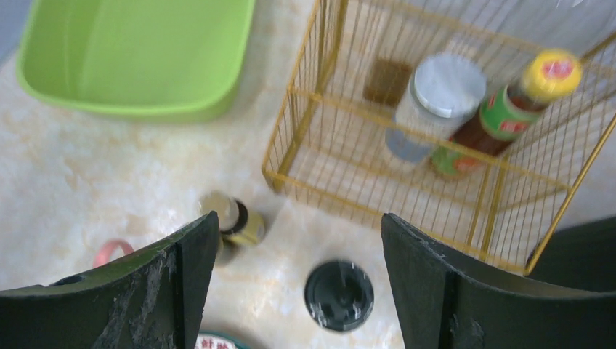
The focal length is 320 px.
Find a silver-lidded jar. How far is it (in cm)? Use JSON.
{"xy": [445, 91], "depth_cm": 24.6}
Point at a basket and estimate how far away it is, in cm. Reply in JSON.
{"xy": [490, 212], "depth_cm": 36.9}
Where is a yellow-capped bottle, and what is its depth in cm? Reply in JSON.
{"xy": [512, 109], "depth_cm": 23.4}
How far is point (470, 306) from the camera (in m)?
0.07
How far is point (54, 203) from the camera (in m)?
0.41
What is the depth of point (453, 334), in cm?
7.8
